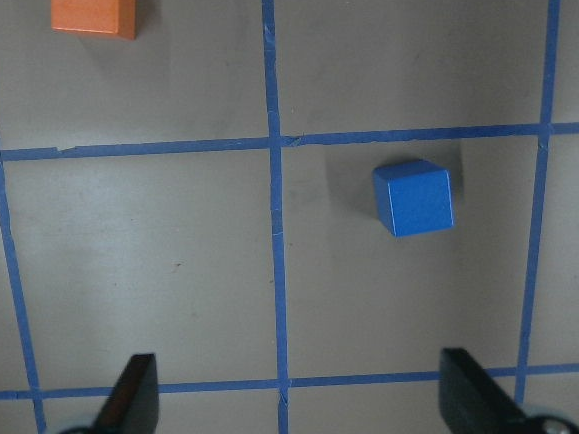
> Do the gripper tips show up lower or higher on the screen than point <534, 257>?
lower
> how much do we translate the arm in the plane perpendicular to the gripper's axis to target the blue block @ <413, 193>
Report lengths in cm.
10.8 centimetres to the right, 3.9 centimetres up
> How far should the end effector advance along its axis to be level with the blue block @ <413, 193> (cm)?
about 21.0 centimetres
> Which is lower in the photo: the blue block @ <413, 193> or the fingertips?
the fingertips
